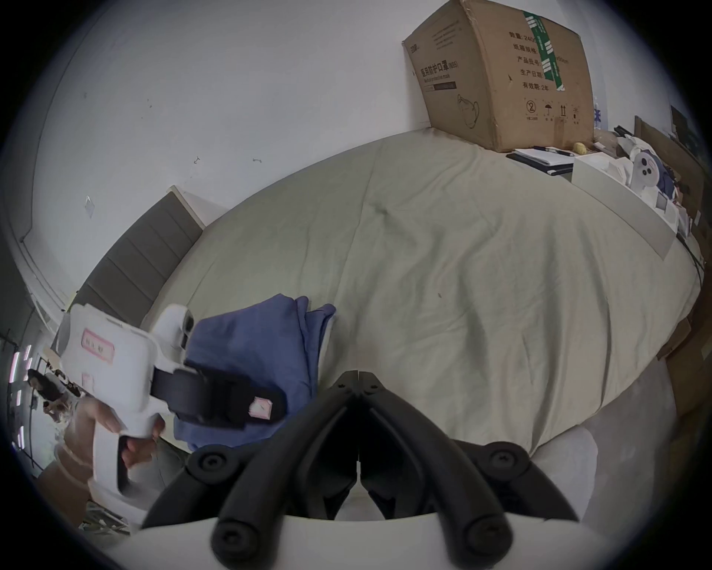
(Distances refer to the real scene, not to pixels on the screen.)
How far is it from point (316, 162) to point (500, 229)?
1.010m

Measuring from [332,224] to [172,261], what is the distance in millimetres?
1056

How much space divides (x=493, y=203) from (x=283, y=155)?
41.48 inches

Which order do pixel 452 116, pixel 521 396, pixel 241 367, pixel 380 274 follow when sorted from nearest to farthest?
pixel 521 396 → pixel 241 367 → pixel 380 274 → pixel 452 116

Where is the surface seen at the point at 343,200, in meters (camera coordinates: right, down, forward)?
(-0.030, -0.204, 0.484)

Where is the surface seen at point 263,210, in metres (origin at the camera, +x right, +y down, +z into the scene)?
(-0.345, -0.277, 0.710)

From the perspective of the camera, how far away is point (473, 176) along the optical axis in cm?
37.5

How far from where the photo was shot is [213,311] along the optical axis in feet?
1.269

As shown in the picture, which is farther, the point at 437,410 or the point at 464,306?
the point at 464,306

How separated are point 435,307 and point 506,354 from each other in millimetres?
91

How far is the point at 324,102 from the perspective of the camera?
76.8 cm

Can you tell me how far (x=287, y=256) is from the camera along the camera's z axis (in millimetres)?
401

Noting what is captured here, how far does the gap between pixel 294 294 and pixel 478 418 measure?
28.8cm

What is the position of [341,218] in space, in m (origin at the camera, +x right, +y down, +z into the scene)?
(-0.029, -0.138, 0.425)

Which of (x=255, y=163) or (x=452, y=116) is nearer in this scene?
(x=452, y=116)

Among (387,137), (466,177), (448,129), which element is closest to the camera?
(466,177)

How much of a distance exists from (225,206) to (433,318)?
4.526 feet

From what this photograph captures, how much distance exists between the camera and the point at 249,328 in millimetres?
241

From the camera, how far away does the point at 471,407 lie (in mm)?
144

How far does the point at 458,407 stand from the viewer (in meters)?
0.148

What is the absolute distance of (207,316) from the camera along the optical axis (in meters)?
0.381

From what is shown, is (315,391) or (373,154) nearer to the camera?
(315,391)

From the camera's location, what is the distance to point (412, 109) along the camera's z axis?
0.801m
